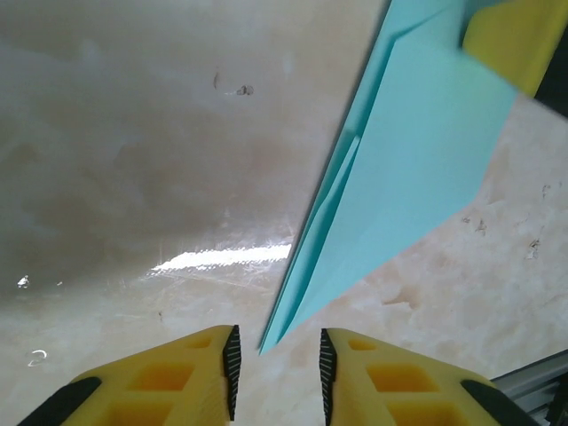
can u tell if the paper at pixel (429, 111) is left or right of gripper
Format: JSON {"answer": "right"}
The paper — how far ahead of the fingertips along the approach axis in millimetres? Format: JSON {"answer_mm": 84}
